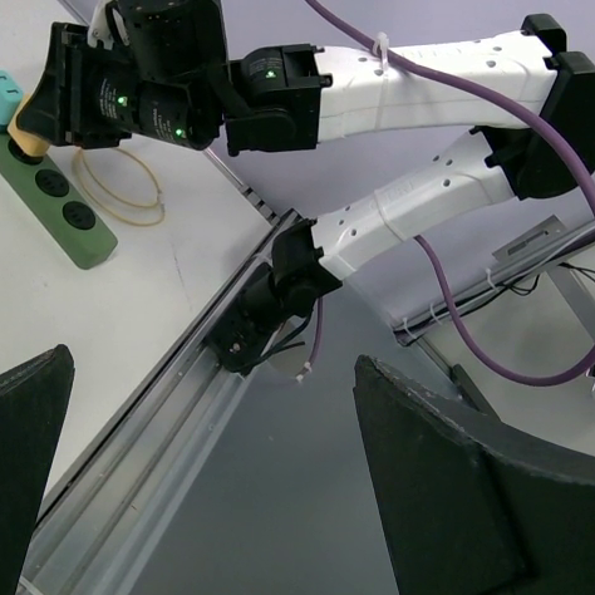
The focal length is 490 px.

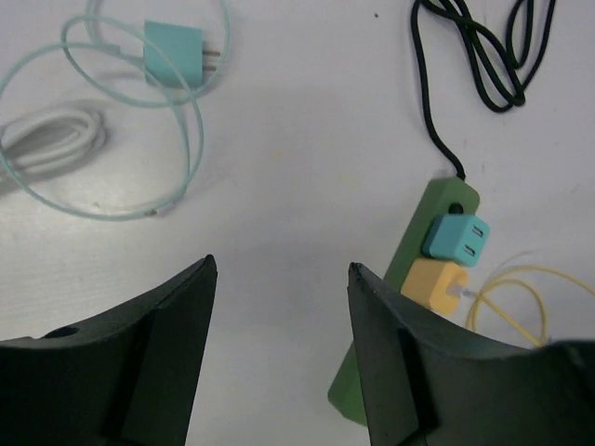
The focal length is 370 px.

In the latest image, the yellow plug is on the right.
